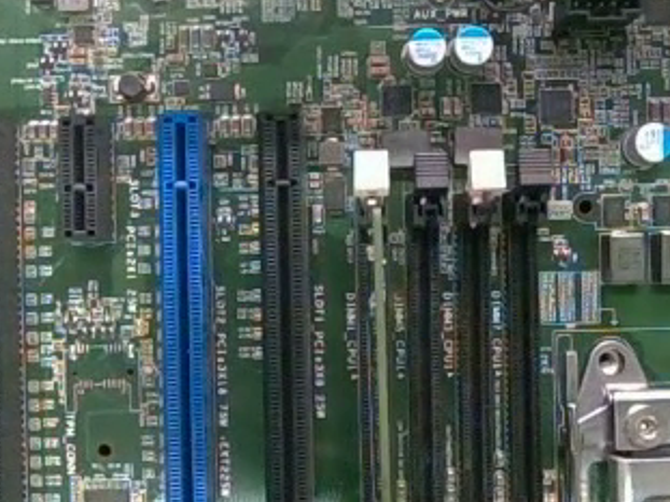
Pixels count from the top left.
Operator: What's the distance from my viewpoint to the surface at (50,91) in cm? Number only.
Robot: 18.0
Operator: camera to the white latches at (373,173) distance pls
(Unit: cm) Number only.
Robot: 16.0
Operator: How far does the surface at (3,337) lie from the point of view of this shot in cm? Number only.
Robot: 18.0
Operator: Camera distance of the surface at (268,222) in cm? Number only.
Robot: 17.7
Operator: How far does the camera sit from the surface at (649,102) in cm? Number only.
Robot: 17.7
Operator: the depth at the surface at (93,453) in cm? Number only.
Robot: 18.0
